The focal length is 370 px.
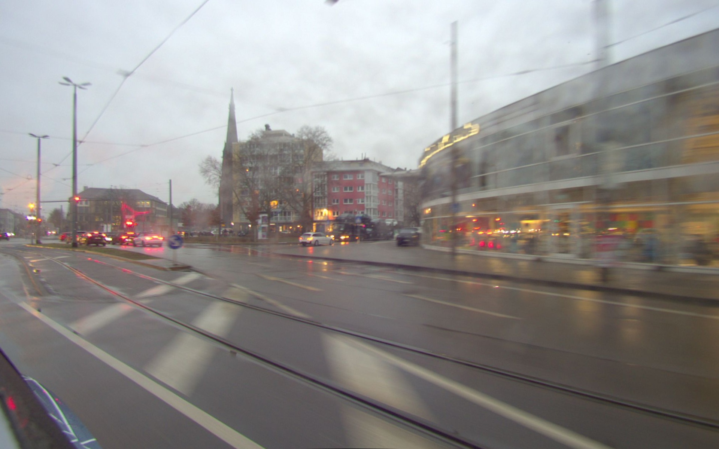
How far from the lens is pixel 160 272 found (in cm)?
1367

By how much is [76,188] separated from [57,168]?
34.9 feet

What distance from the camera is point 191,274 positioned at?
44.2ft

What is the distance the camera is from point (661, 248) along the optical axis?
13116 mm

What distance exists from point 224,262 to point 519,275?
570 inches

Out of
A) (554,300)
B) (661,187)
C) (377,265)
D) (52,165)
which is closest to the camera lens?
(661,187)

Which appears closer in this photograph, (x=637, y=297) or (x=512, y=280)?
(x=637, y=297)

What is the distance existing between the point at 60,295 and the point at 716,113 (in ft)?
74.5

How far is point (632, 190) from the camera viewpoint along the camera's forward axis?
13981 millimetres

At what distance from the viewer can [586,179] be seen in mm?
14260

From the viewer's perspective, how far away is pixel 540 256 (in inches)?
632

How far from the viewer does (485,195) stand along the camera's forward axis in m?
19.4

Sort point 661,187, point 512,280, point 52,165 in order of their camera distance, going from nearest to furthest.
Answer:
point 512,280 < point 661,187 < point 52,165

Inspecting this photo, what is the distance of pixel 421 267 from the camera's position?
50.7 feet

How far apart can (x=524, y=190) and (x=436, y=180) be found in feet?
27.5

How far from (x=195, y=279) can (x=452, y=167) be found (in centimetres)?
1416

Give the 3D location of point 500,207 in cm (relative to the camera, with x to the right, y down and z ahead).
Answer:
(734, -75, 1871)

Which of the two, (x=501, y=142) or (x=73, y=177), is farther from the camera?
(x=73, y=177)

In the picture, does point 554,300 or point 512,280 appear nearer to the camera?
point 512,280

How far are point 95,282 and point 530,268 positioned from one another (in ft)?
46.6

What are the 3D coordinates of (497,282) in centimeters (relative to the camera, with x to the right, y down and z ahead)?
(423, 170, 1098)

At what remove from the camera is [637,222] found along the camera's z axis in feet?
92.8

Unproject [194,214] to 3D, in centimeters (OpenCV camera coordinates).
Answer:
(-2557, -134, 5978)
